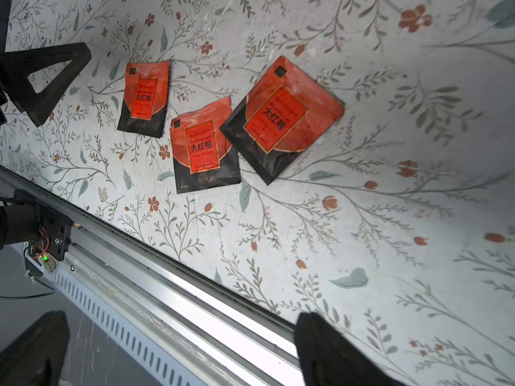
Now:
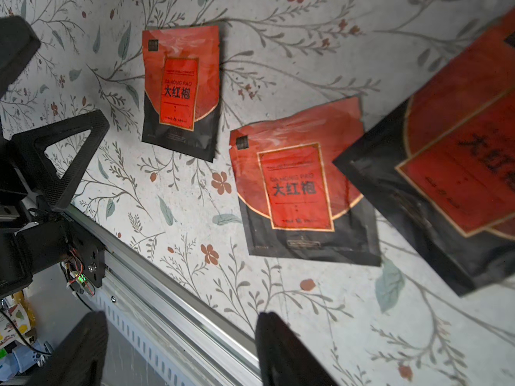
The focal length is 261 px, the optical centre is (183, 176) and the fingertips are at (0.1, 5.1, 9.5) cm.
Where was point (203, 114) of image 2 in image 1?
[157, 109]
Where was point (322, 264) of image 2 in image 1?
[215, 190]
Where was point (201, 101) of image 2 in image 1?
[157, 102]
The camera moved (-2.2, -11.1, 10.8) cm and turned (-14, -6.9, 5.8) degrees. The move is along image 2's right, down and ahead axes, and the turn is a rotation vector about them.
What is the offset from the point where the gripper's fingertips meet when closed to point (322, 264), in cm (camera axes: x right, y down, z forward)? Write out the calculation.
In image 1: (215, 190)
Lens distortion: small
Corrected for the turn = (215, 190) rotated by (14, 6.9, -5.8) degrees = (247, 120)
Disparity in y = 120 - 264 = -144 px
Pixels from centre = 120 - 176 = -56 px
Depth = (focal length * move down - pixels from centre * move ahead) / disparity = (261 * (-11.1) - (-56) * 10.8) / (-144) = (-2897.1 - (-604.8)) / (-144) = -2292.3 / (-144) = 15.9 cm
Right of the camera: about 8.5 cm
Down from the camera: about 5.0 cm
From the fingertips = (right, down, depth) - fingertips = (8.5, 5.0, 15.9) - (0.1, 5.1, 9.5) = (8.4, -0.1, 6.4) cm
Is that point where the fingertips would close? no
